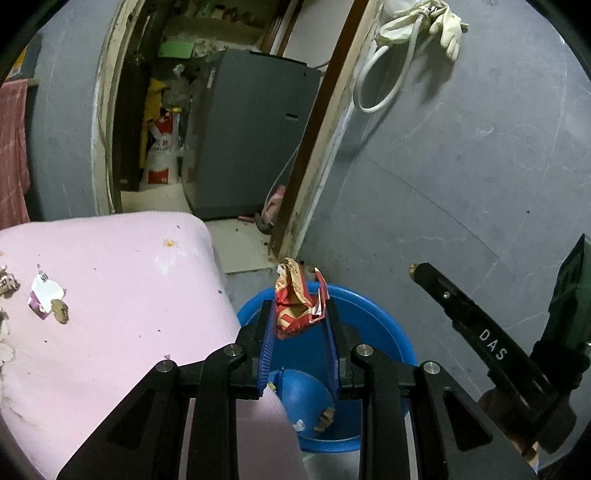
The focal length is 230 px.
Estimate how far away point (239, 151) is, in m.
0.946
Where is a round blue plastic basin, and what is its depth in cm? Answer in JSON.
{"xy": [388, 332], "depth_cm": 33.3}
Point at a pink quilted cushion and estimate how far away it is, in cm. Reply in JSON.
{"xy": [122, 295], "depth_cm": 14.9}
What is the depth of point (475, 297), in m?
0.451
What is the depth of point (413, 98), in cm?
52.9
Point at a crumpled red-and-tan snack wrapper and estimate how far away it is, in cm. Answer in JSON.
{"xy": [298, 304], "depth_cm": 11.3}
